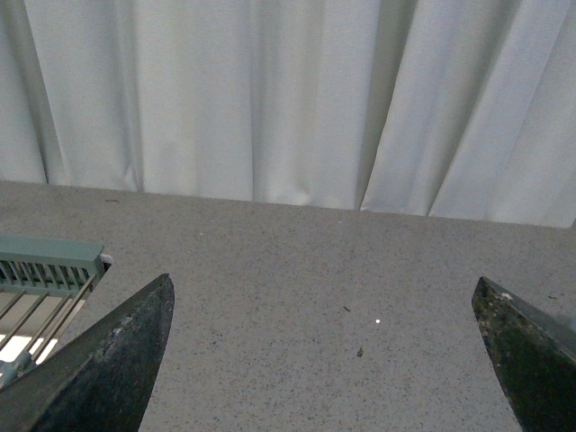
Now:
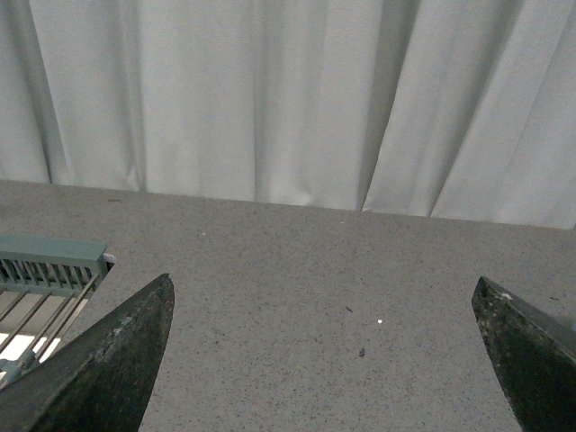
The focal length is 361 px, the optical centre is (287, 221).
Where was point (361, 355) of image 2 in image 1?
[359, 355]
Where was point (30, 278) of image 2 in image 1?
[26, 279]
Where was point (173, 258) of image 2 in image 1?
[170, 258]
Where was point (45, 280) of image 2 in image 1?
[42, 281]
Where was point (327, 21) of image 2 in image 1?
[324, 19]
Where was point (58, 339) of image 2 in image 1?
[55, 340]
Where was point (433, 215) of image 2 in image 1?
[431, 214]
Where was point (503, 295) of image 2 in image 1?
on the gripper
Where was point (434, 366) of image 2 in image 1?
[432, 366]
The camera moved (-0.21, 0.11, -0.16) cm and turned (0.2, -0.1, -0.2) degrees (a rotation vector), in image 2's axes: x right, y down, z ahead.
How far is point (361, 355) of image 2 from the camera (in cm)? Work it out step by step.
Same point in image 1: (359, 355)
Lens distortion: small
Without the rotation = (359, 355) rotated by (-0.2, 0.1, 0.2) degrees = (359, 357)
Disparity in x = 359 − 361 = -2 px, too small to triangulate
Estimated depth ≈ 40.3 cm
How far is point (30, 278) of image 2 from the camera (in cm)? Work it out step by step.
Same point in image 1: (26, 279)
Lens distortion: small
Without the rotation = (26, 279) rotated by (-0.2, 0.1, 0.2) degrees = (27, 279)
Disparity in x = 27 − 30 = -3 px, too small to triangulate
Estimated depth ≈ 48.5 cm
